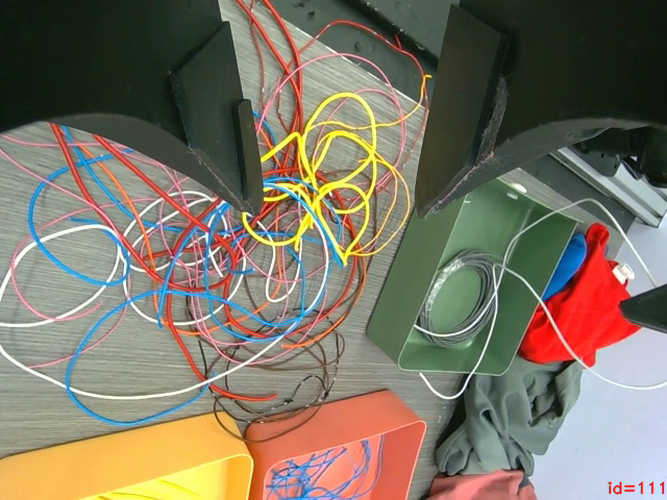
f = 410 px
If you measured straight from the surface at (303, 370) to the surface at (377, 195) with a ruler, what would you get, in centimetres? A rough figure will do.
18 centimeters.
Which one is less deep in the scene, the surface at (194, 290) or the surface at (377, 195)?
The surface at (194, 290).
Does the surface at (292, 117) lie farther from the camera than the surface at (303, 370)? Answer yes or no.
No.
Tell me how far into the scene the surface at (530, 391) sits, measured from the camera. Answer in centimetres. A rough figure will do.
53 centimeters.
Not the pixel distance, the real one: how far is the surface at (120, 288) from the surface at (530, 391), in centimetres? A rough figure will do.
50 centimeters.
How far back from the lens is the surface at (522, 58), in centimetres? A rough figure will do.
7 centimeters.
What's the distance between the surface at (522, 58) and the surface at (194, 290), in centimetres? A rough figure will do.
27 centimeters.
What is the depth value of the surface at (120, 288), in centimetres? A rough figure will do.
29 centimeters.
